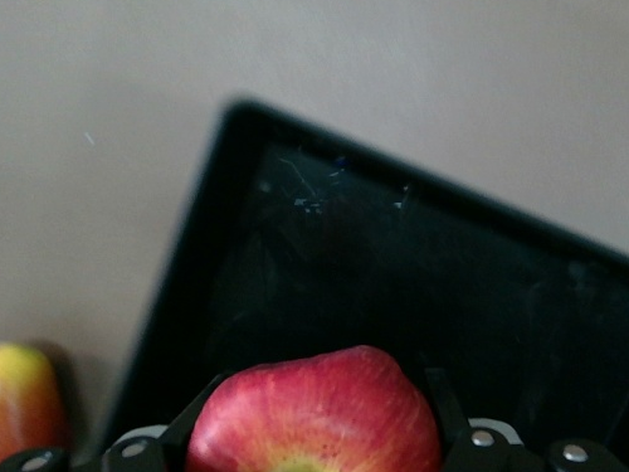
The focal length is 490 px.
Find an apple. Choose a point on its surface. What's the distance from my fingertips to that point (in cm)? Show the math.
Where the fingertips would meet: pixel (331, 392), depth ≈ 16.4 cm
Apple: pixel (331, 428), depth ≈ 11.9 cm
Ahead = object depth − fingertip depth = 11.9 − 16.4 = -4.5 cm
Right of the fingertips ≈ 0.3 cm
Down from the fingertips ≈ -0.8 cm
Distance = √(ahead² + right² + down²) = √((-4.5)² + 0.3² + (-0.8)²) = 4.6 cm
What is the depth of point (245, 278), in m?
0.330
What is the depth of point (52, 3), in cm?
30.3
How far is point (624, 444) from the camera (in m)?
0.337
